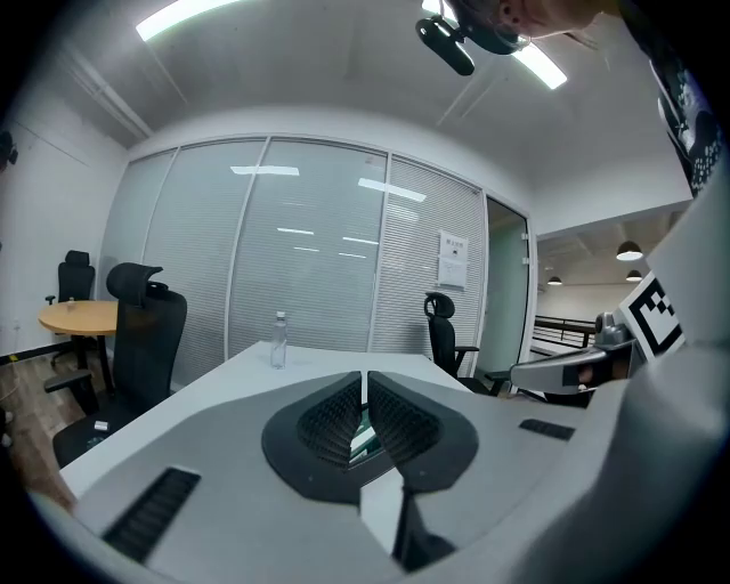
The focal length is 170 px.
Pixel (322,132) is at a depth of 4 feet.
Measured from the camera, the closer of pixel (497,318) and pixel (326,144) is pixel (326,144).
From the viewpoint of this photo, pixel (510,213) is 6 feet away.
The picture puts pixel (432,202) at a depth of 5 feet.
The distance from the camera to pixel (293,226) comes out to 4 feet.
